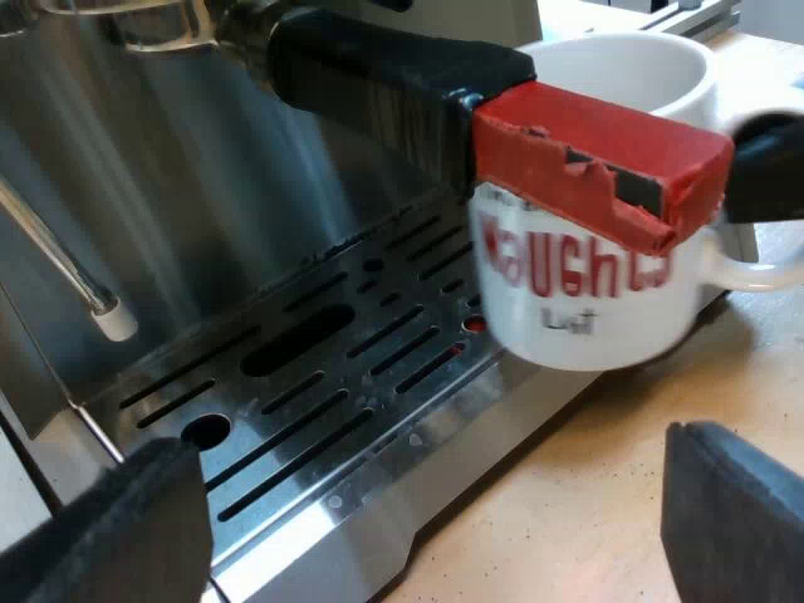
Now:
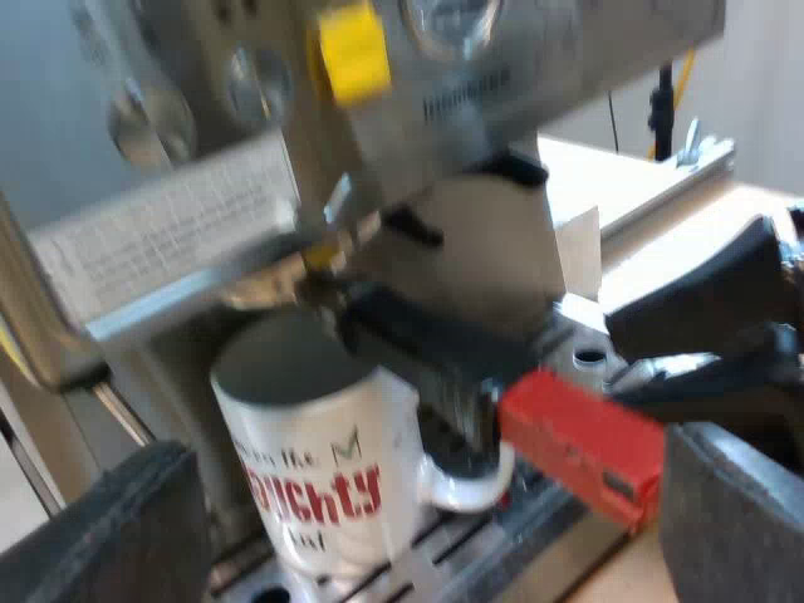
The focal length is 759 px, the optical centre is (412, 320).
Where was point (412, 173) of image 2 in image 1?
out of view
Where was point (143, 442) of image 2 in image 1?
[51, 254]
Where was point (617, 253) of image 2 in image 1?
hidden
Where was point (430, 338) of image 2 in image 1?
[385, 53]
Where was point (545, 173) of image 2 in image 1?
out of view
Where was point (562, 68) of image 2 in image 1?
out of view
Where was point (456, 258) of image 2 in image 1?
hidden
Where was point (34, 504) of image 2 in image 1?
out of view
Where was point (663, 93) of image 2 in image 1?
out of view
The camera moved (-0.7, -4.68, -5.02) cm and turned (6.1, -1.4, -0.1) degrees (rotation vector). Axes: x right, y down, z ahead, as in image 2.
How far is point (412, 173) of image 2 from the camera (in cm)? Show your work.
In image 1: out of view, so can't triangulate
Estimated depth ≈ 24.4 cm
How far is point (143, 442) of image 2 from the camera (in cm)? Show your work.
In image 1: (51, 254)
Lens distortion: small
Corrected for the turn = (51, 254) rotated by (-6.1, 1.4, 0.1) degrees = (75, 335)
Parallax in y = 335 − 442 = -107 px
Pixels from centre = 335 − 320 = 15 px
Depth = (focal length × move down − pixels from centre × move ahead) / parallax = (759 × (-4.68) − 15 × (-5.02)) / (-107) = (-3552.12 − (-75.3)) / (-107) = -3476.82 / (-107) = 32.5 cm
